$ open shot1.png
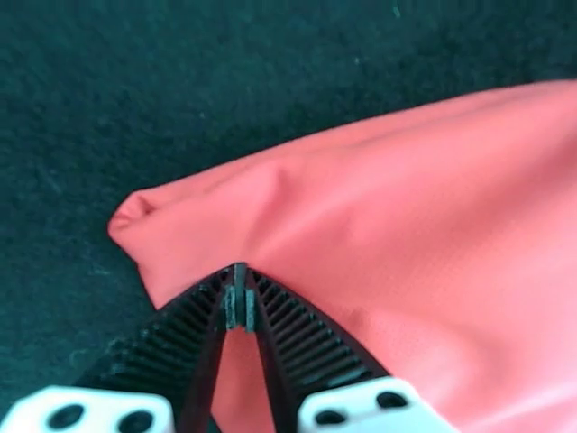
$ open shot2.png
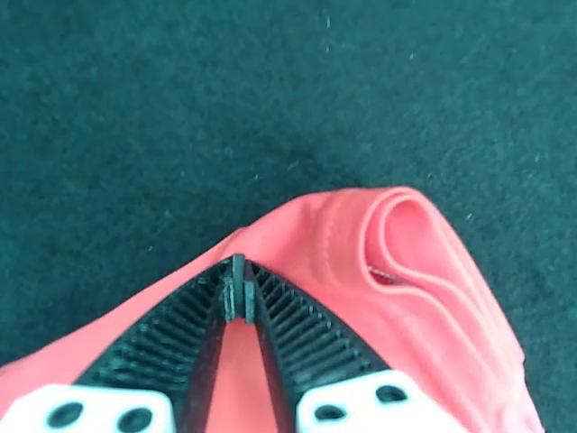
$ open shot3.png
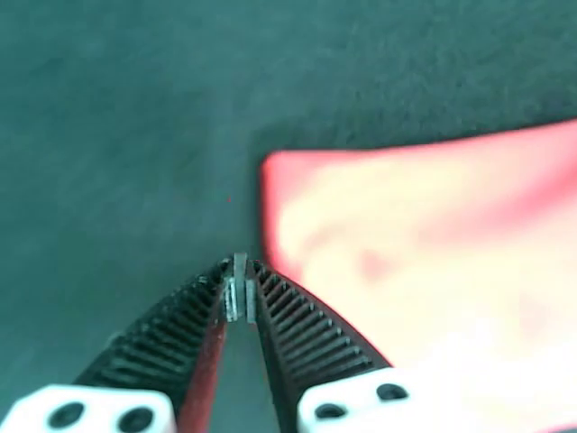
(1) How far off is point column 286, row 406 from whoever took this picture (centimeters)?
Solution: Roughly 8.1 cm
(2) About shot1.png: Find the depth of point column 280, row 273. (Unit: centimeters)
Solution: Roughly 13.6 cm
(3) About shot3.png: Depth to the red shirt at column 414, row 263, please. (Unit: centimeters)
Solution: Roughly 15.0 cm
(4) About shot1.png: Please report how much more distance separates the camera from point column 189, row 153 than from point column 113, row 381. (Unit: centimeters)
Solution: Roughly 6.4 cm
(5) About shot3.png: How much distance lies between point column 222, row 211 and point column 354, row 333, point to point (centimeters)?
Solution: Roughly 7.5 cm
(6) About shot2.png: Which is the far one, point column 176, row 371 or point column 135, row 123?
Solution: Point column 135, row 123
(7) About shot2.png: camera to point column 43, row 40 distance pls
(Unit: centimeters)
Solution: Roughly 14.0 cm
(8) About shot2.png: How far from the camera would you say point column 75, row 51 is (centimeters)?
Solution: Roughly 14.0 cm
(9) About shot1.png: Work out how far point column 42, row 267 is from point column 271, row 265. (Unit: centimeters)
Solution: Roughly 8.9 cm
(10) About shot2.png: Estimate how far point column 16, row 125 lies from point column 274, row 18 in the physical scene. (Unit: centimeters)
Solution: Roughly 9.8 cm
